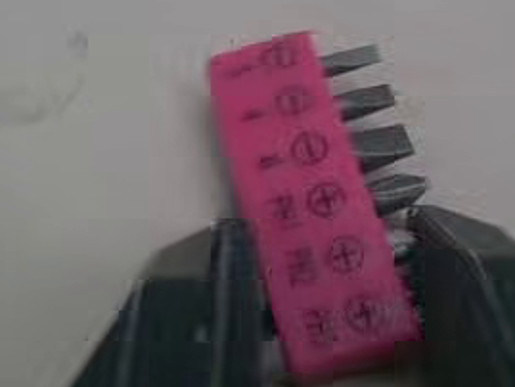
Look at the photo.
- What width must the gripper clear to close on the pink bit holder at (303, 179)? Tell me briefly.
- Width-wise, the pink bit holder at (303, 179) comes in at 0.6 in.
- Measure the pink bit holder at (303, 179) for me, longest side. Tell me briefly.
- A ruler laid along the pink bit holder at (303, 179) would read about 1.8 in.
